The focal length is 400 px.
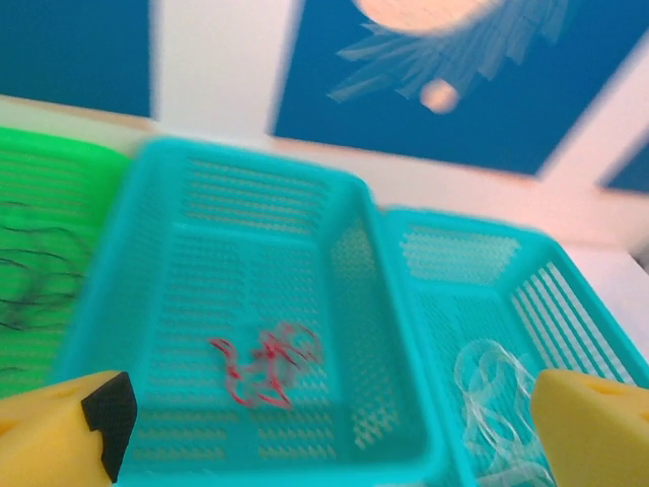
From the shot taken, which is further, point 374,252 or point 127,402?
point 374,252

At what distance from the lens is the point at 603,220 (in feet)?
2.337

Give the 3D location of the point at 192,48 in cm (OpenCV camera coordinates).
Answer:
(-12.9, -18.9, 38.3)

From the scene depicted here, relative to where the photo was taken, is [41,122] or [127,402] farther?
[41,122]

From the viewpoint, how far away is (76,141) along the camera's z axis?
1.346 ft

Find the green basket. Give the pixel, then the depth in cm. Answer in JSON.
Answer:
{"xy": [61, 167], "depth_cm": 41.2}

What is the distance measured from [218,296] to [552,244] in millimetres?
427

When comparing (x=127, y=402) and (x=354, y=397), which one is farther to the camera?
(x=354, y=397)

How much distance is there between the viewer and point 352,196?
489 mm

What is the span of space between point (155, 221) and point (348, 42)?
10.77 inches

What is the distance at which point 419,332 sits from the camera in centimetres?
34.8

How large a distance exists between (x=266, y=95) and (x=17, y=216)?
0.299m

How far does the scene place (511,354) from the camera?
1.627ft

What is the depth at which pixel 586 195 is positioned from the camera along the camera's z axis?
0.654 m

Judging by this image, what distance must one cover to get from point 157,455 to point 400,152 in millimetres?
422

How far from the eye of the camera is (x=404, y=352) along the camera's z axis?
33.5 cm

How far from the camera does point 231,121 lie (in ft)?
1.460

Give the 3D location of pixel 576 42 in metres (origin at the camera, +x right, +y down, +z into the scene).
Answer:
(0.289, -0.230, 0.453)
